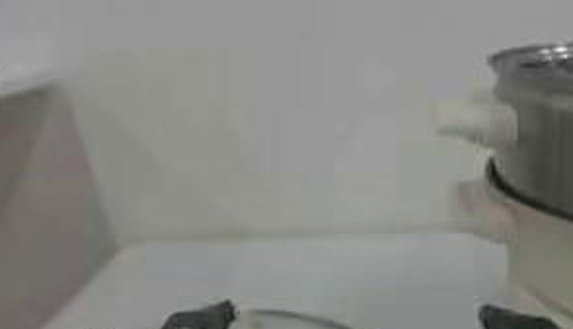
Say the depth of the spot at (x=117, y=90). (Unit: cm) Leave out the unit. 73.3
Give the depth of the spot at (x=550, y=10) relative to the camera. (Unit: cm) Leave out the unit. 63.9
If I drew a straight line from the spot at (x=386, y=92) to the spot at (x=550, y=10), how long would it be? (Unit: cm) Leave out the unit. 18.8
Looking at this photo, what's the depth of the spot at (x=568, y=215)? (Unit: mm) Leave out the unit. 324
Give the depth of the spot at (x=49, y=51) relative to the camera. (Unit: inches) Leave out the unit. 28.9
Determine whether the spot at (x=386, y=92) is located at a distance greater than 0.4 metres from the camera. Yes.
